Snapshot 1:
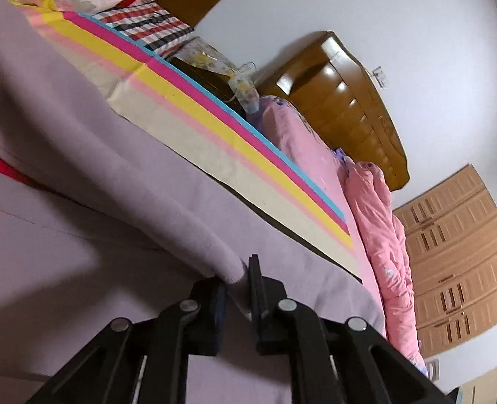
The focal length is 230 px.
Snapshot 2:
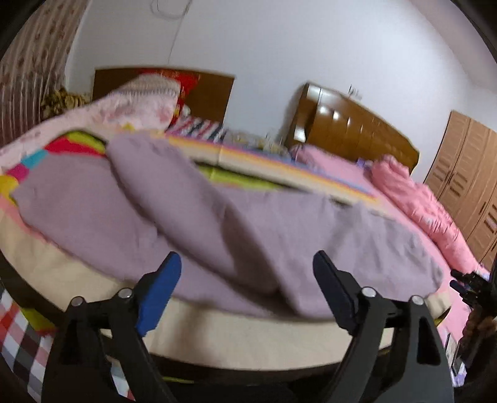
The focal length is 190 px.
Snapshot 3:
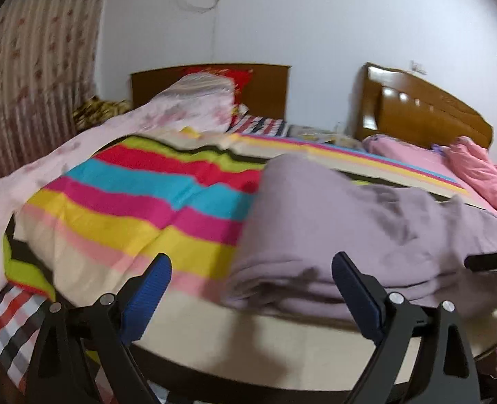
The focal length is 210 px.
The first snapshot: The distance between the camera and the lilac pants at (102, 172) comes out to 8.8 centimetres.
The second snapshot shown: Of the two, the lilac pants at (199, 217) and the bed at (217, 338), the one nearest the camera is the bed.
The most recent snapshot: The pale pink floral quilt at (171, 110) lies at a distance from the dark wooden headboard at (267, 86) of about 75.6 centimetres.
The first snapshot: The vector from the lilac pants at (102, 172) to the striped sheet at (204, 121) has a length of 26.5 centimetres.
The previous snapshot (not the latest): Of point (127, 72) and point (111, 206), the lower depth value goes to point (111, 206).
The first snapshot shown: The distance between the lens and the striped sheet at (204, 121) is 32.8 centimetres.
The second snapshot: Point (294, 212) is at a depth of 30.5 centimetres.
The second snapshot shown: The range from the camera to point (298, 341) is 13.8 centimetres.
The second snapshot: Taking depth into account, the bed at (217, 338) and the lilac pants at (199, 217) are 13.4 centimetres apart.
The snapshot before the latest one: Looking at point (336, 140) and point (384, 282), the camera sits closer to point (384, 282).
